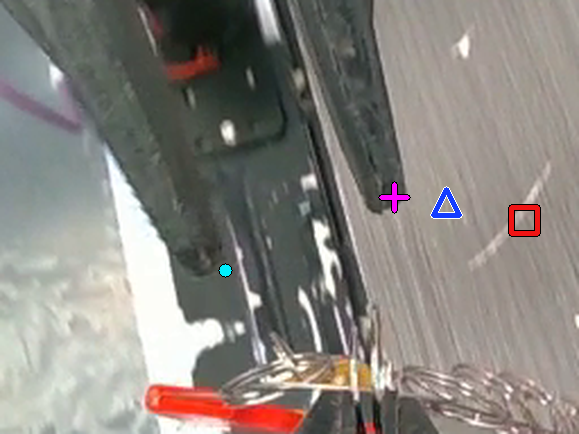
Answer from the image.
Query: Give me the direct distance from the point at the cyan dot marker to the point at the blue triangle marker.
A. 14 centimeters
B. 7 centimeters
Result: A
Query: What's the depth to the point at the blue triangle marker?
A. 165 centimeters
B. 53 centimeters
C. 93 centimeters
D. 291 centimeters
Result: B
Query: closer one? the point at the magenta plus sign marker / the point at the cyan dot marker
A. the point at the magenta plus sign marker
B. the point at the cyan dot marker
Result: A
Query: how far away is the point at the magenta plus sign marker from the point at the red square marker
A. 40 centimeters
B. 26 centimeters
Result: A
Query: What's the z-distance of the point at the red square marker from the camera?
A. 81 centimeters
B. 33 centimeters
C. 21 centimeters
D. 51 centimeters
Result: D
